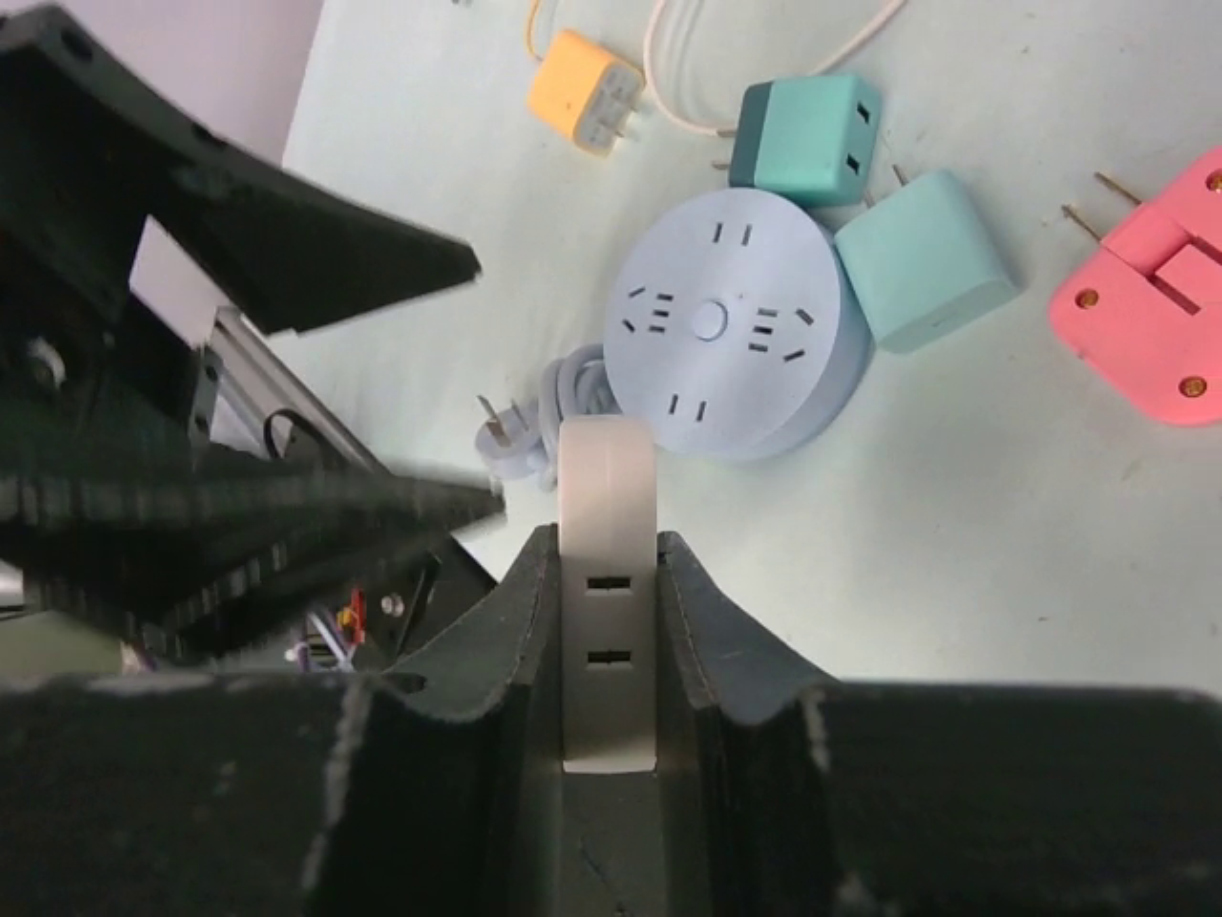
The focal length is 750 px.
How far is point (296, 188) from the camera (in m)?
0.213
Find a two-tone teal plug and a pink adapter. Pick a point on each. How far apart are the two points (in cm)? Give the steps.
Two-tone teal plug: pixel (808, 128), depth ≈ 25.8 cm
Pink adapter: pixel (1138, 310), depth ≈ 20.0 cm
Gap across the image ≈ 10.6 cm
Depth gap = 25.8 − 20.0 = 5.8 cm
Total distance = √(gap across the image² + depth gap²) = √(10.6² + 5.8²) = 12.1 cm
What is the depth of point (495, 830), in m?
0.059
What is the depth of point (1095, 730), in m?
0.033
